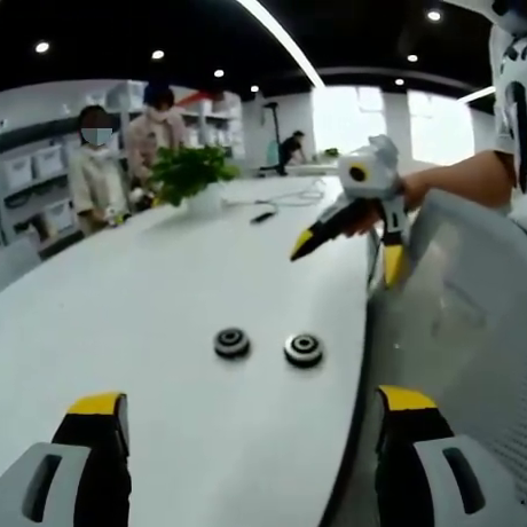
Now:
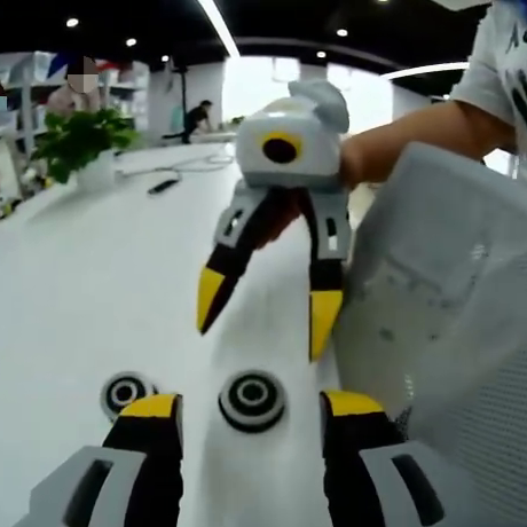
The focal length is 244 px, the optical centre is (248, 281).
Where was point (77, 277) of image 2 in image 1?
[197, 277]
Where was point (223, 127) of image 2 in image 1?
[317, 159]
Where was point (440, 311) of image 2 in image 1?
[439, 310]
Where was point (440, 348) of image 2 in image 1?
[436, 336]
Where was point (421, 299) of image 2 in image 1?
[428, 303]
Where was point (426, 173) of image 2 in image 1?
[437, 211]
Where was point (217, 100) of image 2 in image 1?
[308, 130]
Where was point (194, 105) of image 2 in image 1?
[287, 136]
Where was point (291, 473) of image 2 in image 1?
[318, 396]
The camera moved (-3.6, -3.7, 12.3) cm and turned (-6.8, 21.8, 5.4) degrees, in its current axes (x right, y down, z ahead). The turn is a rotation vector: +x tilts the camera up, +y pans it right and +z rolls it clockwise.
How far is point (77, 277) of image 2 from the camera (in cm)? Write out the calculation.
In image 1: (197, 277)
Lens distortion: too large to triangulate
Depth: about 27.3 cm
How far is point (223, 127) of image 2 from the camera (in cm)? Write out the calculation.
In image 1: (317, 159)
Lens distortion: too large to triangulate
Depth: about 367.5 cm
